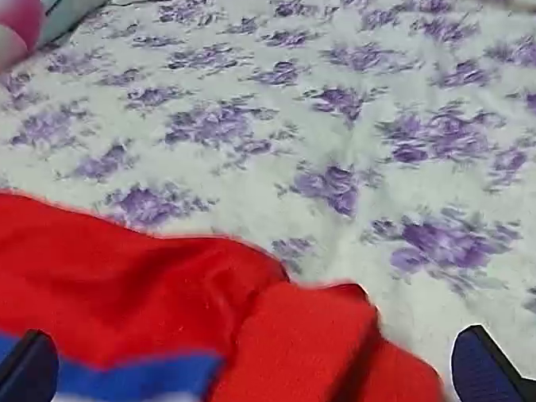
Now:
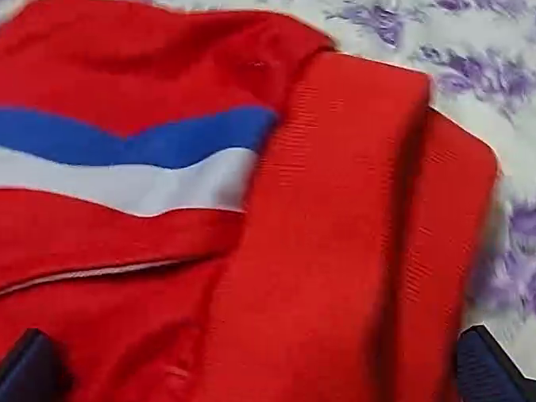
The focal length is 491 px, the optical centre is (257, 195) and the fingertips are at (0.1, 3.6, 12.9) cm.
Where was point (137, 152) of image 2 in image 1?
[93, 387]
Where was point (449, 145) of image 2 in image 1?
[390, 376]
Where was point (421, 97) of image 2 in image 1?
[363, 333]
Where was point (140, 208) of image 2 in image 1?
out of view
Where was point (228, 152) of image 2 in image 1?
[178, 399]
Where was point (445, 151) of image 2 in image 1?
[386, 383]
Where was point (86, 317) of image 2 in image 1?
out of view
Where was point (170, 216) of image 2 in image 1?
out of view
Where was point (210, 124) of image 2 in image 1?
[162, 366]
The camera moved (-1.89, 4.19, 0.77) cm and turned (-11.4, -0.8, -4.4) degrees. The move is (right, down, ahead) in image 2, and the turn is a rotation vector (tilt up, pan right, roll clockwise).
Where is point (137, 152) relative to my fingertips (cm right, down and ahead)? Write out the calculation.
In image 1: (93, 387)
Lens distortion: too large to triangulate
Depth: about 14.3 cm
Right of the camera = (x - centre x) * depth / focal length = (137 - 257) * 14.3 / 491 = -3.5 cm
Down from the camera = (y - centre y) * depth / focal length = (152 - 195) * 14.3 / 491 = -1.3 cm
From the fingertips = (right, down, depth) - fingertips = (-3.5, -1.3, 14.3) - (0.1, 3.6, 12.9) = (-3.6, -4.9, 1.4) cm
Between the fingers? no
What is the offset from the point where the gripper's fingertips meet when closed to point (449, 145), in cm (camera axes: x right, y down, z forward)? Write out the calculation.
In image 1: (390, 376)
Lens distortion: too large to triangulate
Depth: about 12.9 cm
Right of the camera: about 5.3 cm
Down from the camera: about -1.4 cm
From the fingertips = (right, down, depth) - fingertips = (5.3, -1.4, 12.9) - (0.1, 3.6, 12.9) = (5.2, -5.0, 0.0) cm
Between the fingers? no
